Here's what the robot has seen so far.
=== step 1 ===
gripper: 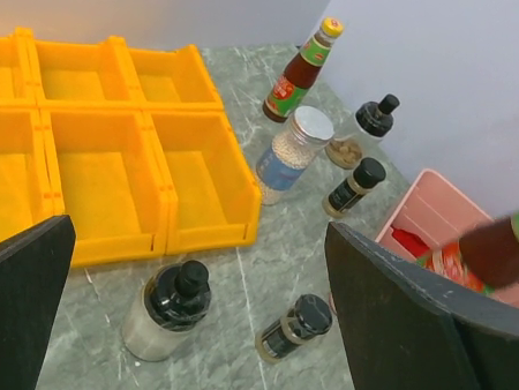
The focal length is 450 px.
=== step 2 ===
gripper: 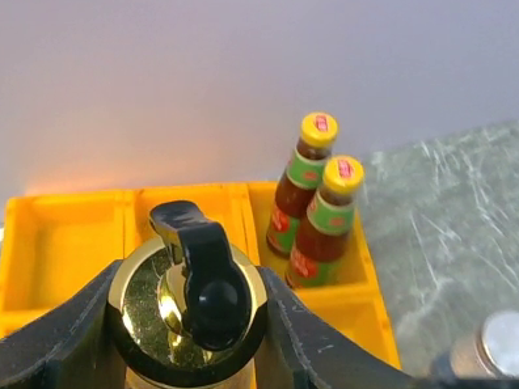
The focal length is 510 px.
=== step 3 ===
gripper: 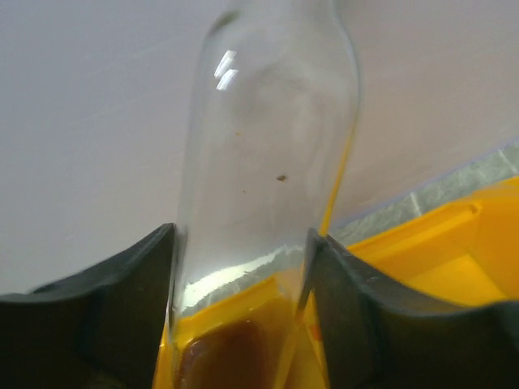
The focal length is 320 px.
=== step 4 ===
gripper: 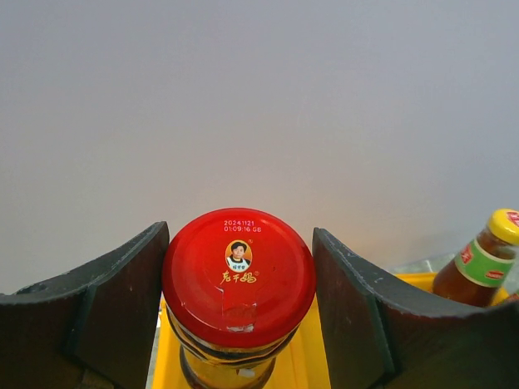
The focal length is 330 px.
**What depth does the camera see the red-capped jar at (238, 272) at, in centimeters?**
12.2 centimetres.

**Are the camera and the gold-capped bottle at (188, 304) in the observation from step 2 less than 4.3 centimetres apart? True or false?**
False.

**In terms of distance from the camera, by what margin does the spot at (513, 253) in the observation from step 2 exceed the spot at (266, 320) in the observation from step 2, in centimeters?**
52.1 centimetres.

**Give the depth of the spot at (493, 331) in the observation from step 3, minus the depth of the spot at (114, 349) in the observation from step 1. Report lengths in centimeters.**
-41.8 centimetres.

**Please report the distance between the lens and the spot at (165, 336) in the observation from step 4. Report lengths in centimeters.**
29.7 centimetres.

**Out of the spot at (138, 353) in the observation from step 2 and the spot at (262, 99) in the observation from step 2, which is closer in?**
The spot at (138, 353) in the observation from step 2.

